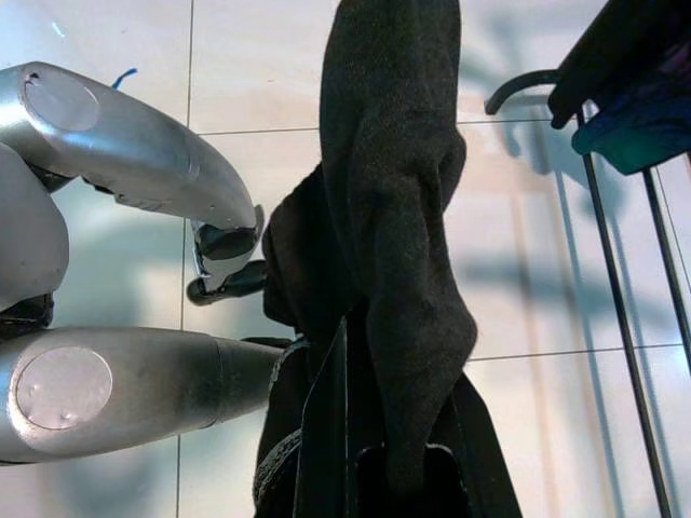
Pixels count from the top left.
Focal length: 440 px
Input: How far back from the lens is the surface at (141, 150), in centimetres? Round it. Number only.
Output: 35
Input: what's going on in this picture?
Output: a gripper is holding up a piece of dark cloth above a shiny tiled floor, with silvery robot parts on the left and a thin black metal frame on the right.
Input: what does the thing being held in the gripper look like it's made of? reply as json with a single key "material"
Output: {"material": "fabric"}
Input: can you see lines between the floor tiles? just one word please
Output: yes
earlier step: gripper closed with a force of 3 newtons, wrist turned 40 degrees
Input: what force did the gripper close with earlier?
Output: the gripper closed with a force of 3 newtons.
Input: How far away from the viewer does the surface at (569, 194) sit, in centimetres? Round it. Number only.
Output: 85
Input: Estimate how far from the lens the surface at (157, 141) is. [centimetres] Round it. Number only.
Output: 36
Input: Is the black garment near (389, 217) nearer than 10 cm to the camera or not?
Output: Yes
